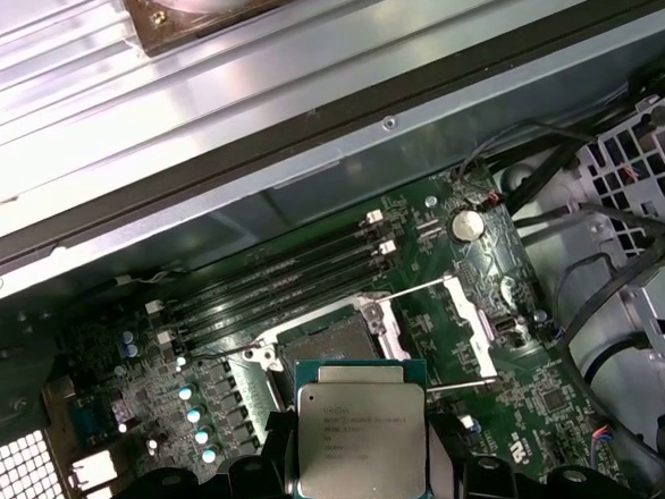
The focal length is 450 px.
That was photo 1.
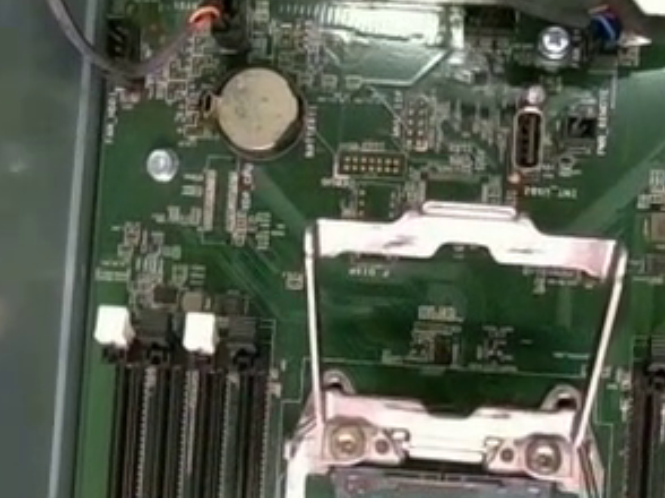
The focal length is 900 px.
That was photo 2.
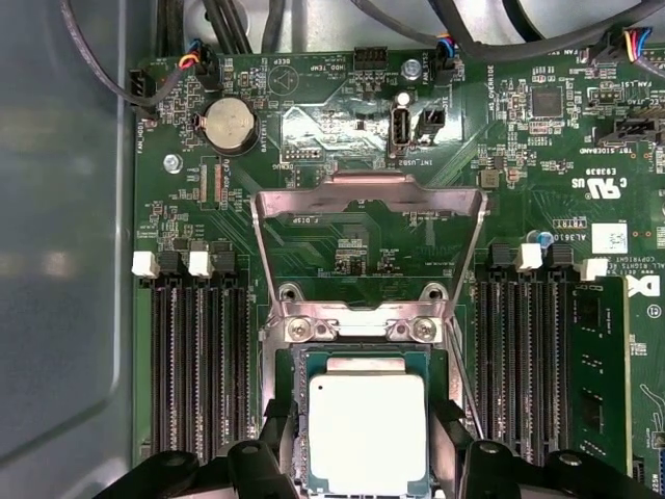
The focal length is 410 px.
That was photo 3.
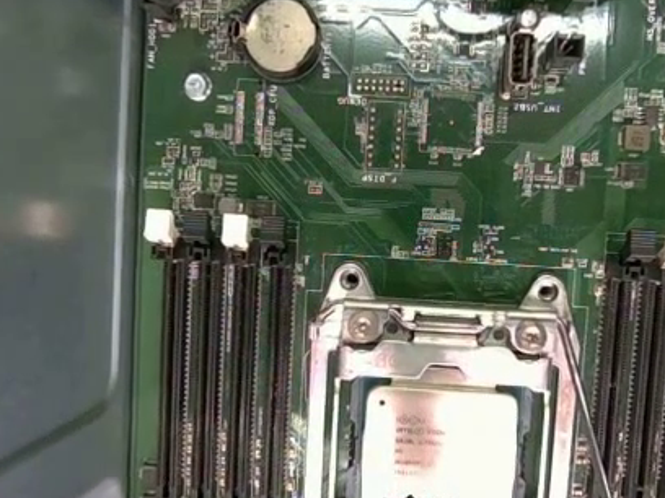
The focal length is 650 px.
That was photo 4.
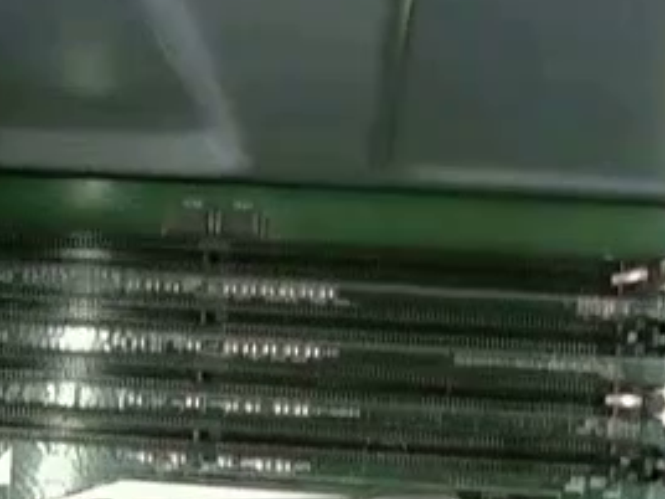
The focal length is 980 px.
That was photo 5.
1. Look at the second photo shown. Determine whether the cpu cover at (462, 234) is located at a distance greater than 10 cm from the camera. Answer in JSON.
{"answer": true}
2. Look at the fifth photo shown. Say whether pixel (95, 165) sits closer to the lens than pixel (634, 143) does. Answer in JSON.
{"answer": false}
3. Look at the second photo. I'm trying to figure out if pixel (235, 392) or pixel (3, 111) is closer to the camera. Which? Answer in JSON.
{"answer": "pixel (3, 111)"}
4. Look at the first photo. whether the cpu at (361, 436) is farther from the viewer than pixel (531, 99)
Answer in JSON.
{"answer": false}
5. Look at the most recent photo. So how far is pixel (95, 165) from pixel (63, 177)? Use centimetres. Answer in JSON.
{"answer_cm": 0.6}
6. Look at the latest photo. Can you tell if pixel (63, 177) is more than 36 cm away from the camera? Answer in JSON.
{"answer": false}
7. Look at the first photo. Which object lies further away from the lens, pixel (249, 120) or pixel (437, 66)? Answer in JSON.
{"answer": "pixel (249, 120)"}
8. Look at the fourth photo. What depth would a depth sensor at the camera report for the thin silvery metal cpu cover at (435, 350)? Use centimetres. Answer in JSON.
{"answer_cm": 17.5}
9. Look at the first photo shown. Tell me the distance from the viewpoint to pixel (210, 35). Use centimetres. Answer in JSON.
{"answer_cm": 32.3}
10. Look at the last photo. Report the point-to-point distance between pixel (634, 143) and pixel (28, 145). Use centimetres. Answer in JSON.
{"answer_cm": 10.1}
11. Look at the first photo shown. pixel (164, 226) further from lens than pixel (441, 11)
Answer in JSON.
{"answer": false}
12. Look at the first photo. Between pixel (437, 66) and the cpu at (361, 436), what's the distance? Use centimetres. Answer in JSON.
{"answer_cm": 12.3}
